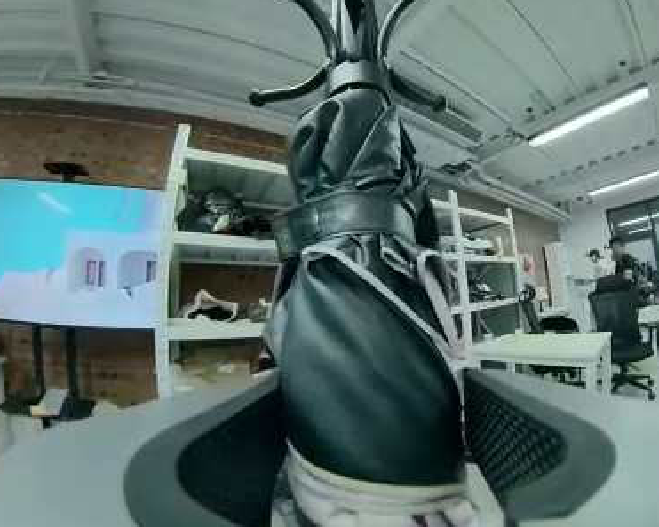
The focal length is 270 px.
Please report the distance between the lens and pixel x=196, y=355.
1.54 m from the camera.
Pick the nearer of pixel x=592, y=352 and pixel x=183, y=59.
Closer: pixel x=592, y=352
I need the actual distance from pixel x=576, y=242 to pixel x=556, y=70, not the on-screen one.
Just about 4.40 m.
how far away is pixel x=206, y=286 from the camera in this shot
Somewhere near 1.77 m.
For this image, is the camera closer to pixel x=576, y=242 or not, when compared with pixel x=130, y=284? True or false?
false
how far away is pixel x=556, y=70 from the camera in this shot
It's roughly 1.41 m from the lens.
